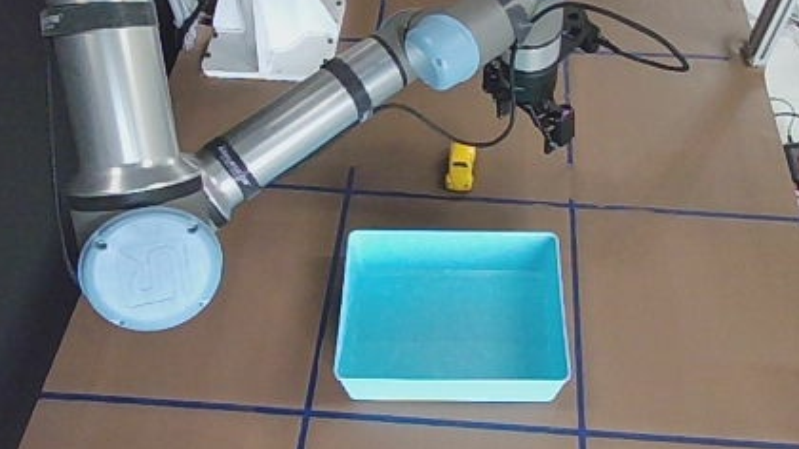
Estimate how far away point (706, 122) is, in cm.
135.2
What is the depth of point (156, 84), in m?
0.613
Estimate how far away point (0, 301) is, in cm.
107.2
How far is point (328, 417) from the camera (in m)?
1.021
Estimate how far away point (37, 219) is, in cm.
115.9
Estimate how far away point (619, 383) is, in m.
1.052
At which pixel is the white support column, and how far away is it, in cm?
(269, 21), 137.1 cm
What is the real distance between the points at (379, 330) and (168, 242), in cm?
53.2
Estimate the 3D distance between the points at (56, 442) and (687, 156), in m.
1.136
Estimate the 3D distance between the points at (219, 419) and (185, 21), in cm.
83.5
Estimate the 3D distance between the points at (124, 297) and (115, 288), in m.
0.012
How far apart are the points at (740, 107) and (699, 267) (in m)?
0.396
